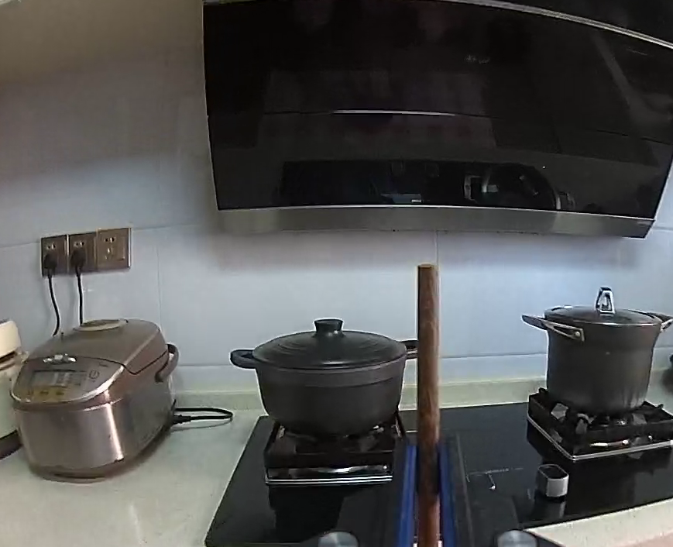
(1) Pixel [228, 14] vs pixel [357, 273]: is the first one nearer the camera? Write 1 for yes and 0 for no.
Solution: 1
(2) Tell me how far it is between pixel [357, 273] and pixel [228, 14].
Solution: Roughly 581 mm
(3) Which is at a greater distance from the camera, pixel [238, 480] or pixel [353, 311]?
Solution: Pixel [353, 311]
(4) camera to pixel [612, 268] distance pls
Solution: Roughly 1002 mm
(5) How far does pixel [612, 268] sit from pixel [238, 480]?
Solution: Roughly 932 mm
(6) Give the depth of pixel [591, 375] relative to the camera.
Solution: Roughly 662 mm
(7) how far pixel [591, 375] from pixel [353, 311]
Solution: Roughly 510 mm
